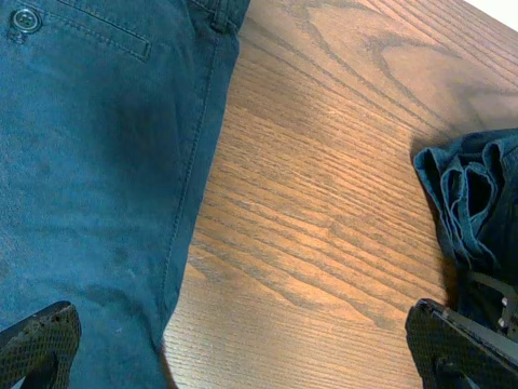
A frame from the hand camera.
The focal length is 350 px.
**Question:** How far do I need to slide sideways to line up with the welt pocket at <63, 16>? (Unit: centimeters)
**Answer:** 10.9 centimeters left or so.

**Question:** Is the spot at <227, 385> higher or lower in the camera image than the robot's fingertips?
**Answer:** The spot at <227, 385> is lower in the camera image.

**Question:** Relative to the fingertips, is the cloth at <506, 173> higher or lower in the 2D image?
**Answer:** In the 2D image, the cloth at <506, 173> appears higher than the fingertips.

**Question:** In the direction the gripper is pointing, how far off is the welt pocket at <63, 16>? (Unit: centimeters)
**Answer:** That'd be 16.2 centimeters.

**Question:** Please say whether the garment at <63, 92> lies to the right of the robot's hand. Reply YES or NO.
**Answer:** NO

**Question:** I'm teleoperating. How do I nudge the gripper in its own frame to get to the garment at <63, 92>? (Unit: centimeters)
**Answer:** It's 10.6 centimeters left, 3.6 centimeters up and 13.9 centimeters forward in the gripper's frame.

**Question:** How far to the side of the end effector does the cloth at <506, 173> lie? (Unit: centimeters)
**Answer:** 24.1 centimeters right, roughly.

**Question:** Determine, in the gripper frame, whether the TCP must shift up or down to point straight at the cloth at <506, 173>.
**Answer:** In the end effector's frame, the vertical direction toward the cloth at <506, 173> is down.

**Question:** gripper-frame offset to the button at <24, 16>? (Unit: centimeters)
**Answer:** The hand-frame displacement from the fingertips to the button at <24, 16> is 12.7 centimeters left, 7.6 centimeters up and 15.4 centimeters forward.

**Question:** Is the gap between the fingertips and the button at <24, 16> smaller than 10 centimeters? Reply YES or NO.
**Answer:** NO

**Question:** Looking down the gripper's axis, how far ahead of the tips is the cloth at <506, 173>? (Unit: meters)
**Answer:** 0.226 meters forward.

